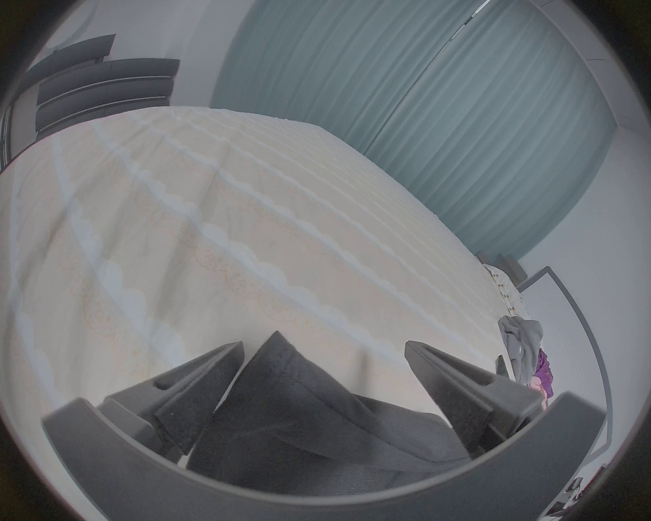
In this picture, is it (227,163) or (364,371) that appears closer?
(364,371)

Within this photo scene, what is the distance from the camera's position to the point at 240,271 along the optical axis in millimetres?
117

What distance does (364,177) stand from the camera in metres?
0.512

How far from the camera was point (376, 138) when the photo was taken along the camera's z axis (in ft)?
3.563

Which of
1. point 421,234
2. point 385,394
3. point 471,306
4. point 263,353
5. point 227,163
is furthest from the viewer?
point 421,234

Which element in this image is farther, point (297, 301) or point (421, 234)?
point (421, 234)

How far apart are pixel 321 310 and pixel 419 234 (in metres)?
0.398

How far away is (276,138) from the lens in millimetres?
355

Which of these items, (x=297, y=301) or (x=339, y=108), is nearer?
(x=297, y=301)

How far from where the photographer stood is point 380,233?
0.284m

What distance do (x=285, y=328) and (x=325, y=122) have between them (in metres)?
1.499

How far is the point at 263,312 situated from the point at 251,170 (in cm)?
19.2

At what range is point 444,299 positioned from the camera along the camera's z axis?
0.879 ft

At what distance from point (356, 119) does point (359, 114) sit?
49mm

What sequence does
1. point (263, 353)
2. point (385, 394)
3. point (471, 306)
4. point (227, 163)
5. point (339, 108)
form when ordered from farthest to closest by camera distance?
point (339, 108), point (471, 306), point (227, 163), point (385, 394), point (263, 353)

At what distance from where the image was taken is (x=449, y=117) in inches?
32.57

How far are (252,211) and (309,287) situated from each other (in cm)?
9.3

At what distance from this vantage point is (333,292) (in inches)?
5.89

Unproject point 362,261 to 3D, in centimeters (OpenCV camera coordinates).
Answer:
(4.3, 0.0, 20.4)

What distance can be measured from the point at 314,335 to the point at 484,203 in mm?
1656

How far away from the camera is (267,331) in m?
0.102

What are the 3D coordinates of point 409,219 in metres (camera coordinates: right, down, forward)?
(0.239, -0.118, 0.466)

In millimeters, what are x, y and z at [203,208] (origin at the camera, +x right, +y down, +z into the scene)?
(-105, -46, 132)
